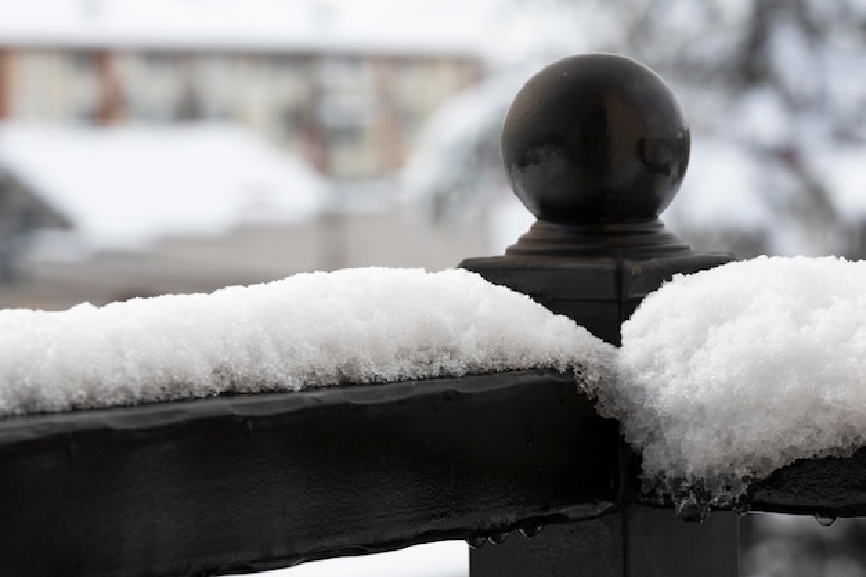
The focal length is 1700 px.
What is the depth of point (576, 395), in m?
0.434
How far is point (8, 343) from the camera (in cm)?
36.4
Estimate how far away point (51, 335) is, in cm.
37.0
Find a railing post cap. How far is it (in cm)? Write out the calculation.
Position in the image: (595, 141)
Opposite edges: (502, 143), (689, 140)
Apparent size = √((689 − 502)² + (143 − 140)²) = 187 px
Real size ≈ 5.3 cm
Depth = focal length × real size ÷ apparent size = 1700 × 5.3 ÷ 187 = 48.2 cm
